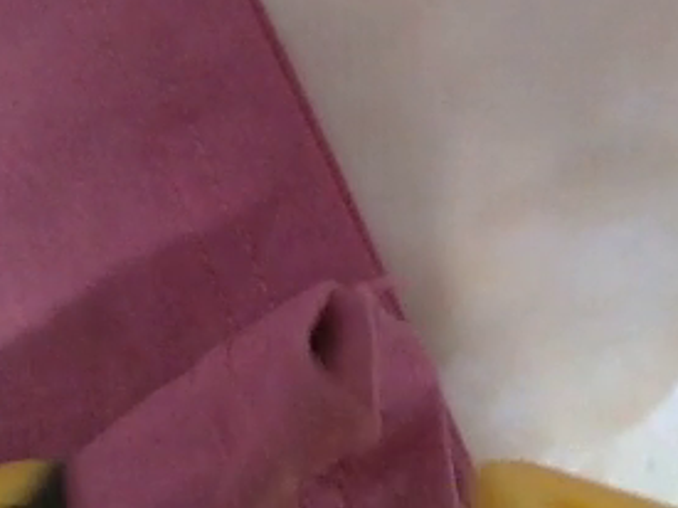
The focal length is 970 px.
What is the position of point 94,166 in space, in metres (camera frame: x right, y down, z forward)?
(-0.034, -0.012, 0.134)

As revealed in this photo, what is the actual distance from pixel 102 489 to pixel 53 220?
0.123 ft

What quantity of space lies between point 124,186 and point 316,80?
31mm

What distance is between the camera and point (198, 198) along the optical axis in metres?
0.134

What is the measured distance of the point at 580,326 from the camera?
0.442 feet

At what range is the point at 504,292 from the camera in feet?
0.441

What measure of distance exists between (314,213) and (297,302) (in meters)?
0.012

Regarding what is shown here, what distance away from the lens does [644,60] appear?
0.130m

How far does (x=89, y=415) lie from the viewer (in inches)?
5.42

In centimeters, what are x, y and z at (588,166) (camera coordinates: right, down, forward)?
(3.3, -1.2, 13.2)

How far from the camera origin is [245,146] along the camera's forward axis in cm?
13.3

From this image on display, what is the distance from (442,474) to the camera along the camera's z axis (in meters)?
0.131

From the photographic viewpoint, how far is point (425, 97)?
13.2 cm

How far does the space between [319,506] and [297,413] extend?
13 mm

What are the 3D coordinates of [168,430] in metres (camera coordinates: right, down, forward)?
(-0.023, 0.024, 0.135)

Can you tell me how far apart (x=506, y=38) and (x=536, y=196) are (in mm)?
22

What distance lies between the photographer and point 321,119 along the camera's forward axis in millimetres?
133
